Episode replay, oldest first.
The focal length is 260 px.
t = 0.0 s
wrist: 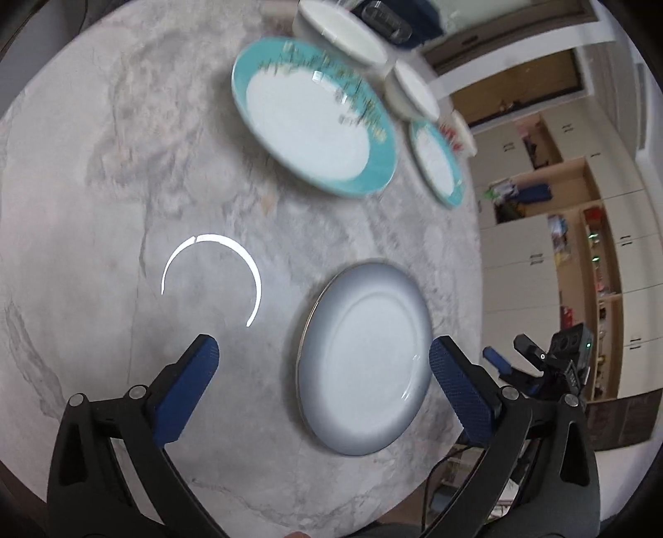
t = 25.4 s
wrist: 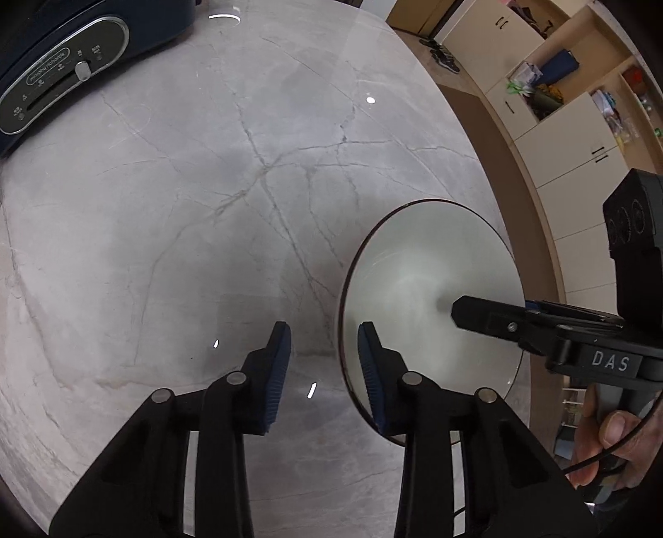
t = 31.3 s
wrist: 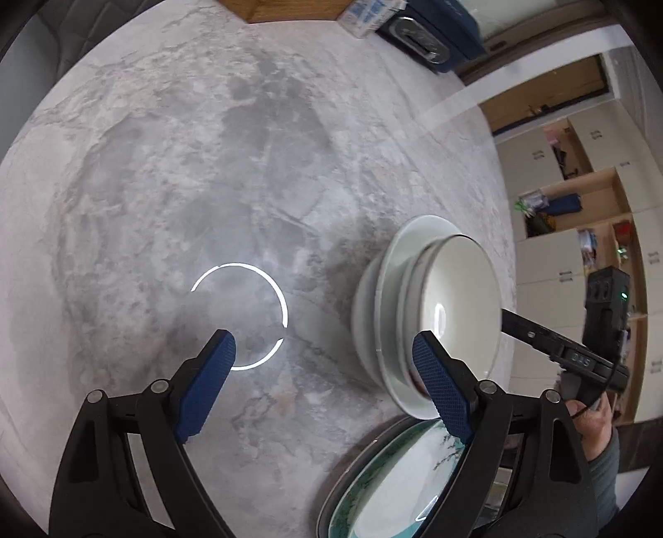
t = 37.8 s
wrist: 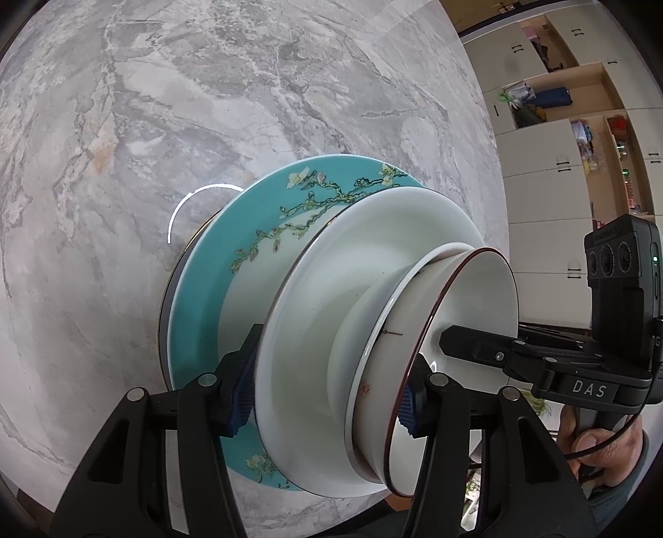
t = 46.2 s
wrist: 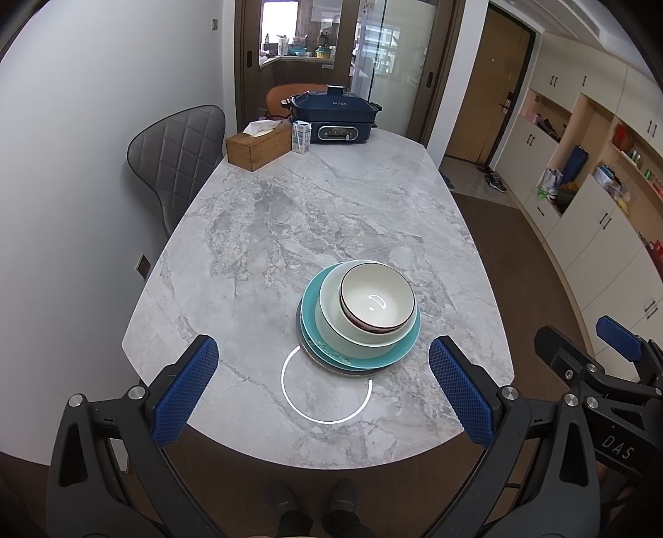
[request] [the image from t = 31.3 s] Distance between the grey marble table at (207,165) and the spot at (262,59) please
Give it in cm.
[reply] 17.1 centimetres
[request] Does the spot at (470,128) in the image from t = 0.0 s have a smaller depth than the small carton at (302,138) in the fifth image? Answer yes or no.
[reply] no
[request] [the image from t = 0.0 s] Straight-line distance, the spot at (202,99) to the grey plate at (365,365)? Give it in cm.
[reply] 36.0 centimetres
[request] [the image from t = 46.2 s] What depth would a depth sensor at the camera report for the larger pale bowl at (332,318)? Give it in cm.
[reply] 36.7 centimetres
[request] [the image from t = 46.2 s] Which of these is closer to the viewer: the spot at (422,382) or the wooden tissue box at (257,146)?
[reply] the spot at (422,382)
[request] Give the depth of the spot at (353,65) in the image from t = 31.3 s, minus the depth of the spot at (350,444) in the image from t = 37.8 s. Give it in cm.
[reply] 23.9 centimetres
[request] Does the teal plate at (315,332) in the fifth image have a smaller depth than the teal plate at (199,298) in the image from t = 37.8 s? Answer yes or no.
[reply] no
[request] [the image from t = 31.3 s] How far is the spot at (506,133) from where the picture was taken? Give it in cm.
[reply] 238.7 centimetres
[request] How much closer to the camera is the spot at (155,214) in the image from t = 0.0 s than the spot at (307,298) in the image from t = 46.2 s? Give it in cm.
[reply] 24.5 centimetres
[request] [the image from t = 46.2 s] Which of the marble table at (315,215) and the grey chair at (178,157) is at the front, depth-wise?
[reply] the marble table
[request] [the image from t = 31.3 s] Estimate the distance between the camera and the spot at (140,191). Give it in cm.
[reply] 14.7 centimetres
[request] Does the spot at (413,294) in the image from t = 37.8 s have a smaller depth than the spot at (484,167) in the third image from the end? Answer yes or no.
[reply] yes
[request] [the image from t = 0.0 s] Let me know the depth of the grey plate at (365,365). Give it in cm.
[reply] 28.8 centimetres
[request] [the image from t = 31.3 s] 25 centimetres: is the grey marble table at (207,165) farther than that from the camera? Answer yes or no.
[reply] no
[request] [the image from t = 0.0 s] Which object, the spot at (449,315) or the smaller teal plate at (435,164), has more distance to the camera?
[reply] the smaller teal plate at (435,164)
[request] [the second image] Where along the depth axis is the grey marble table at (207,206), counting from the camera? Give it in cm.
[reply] 16.1 centimetres
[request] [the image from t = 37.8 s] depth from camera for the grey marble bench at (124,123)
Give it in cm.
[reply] 11.5 centimetres
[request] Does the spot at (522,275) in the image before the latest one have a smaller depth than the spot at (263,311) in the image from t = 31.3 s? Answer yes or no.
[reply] no
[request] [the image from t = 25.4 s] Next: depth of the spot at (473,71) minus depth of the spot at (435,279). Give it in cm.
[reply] 149.3 centimetres
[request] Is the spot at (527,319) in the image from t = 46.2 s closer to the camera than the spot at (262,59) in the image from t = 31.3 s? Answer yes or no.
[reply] no
